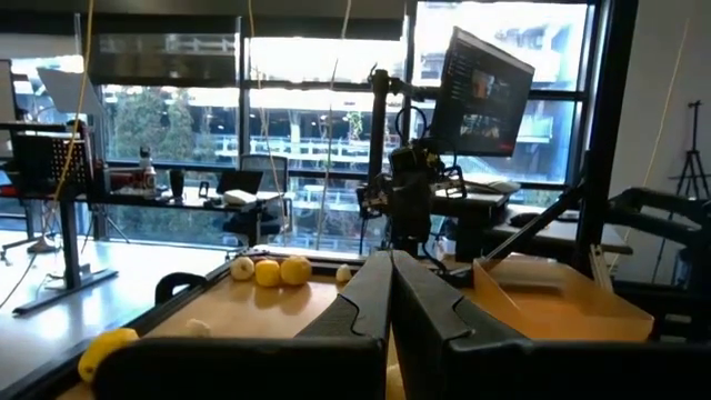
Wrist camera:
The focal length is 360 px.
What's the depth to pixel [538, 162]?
About 327 centimeters.

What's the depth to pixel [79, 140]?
About 201 centimeters.

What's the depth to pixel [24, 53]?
About 334 centimeters.

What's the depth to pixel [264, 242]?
About 277 centimeters.

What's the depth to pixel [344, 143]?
About 347 centimeters.

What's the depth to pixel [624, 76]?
About 65 centimeters.

